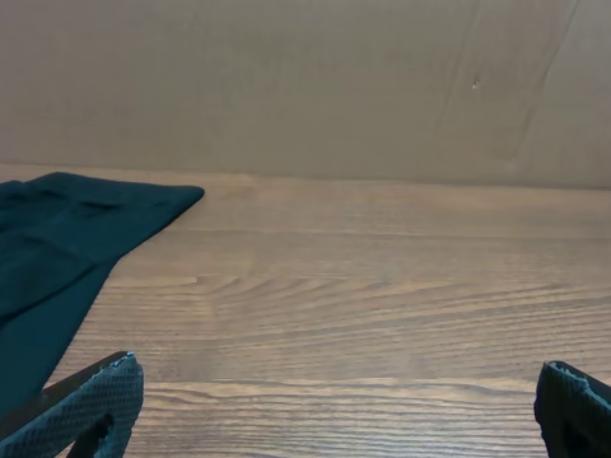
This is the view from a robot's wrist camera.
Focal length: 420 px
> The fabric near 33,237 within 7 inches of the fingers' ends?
No.
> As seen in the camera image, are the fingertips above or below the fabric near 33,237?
Below.
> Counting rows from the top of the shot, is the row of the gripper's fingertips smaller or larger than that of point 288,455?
Smaller.
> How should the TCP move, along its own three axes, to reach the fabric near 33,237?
Left: 11.8 inches, down: 4.3 inches and forward: 11.1 inches.
